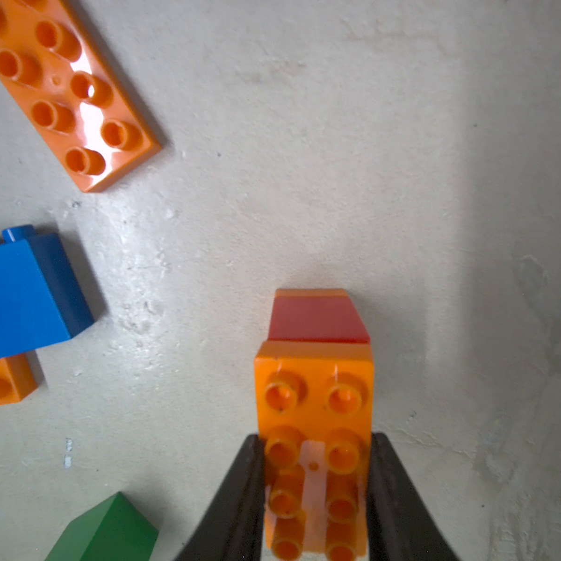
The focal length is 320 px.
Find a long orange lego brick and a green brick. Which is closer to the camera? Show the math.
Long orange lego brick: at (28, 36), depth ≈ 10.5 cm
Green brick: at (109, 534), depth ≈ 14.4 cm
Comparison: 10.5 < 14.4
Closer to the camera: long orange lego brick
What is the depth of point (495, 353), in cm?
15.9
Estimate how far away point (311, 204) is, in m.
0.134
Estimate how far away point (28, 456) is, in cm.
15.1
